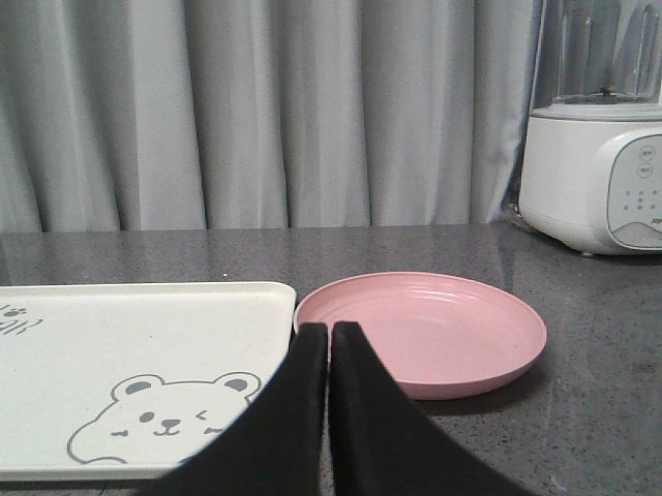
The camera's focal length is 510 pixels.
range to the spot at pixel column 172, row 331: 17.9 inches.
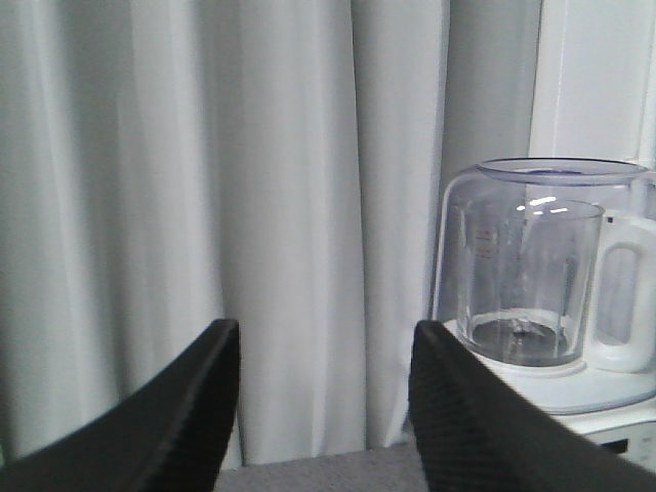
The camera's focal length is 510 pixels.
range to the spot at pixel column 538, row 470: 2.5 inches.
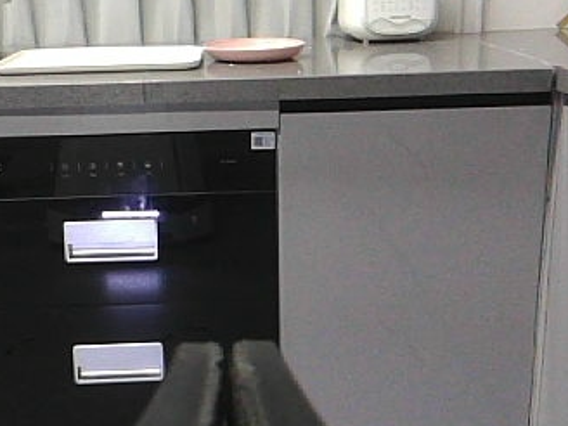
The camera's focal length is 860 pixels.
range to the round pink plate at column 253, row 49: 62.4 inches.
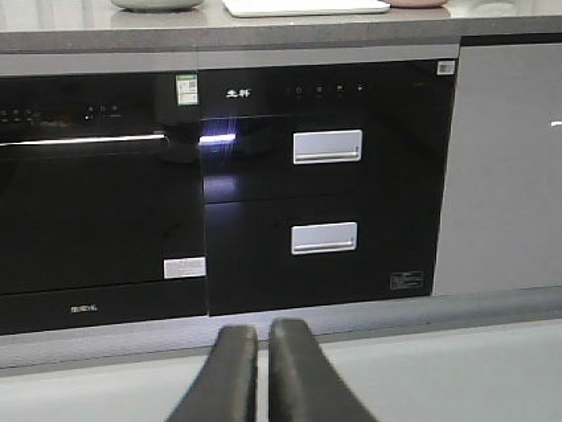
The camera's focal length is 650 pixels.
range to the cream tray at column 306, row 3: 64.4 inches.
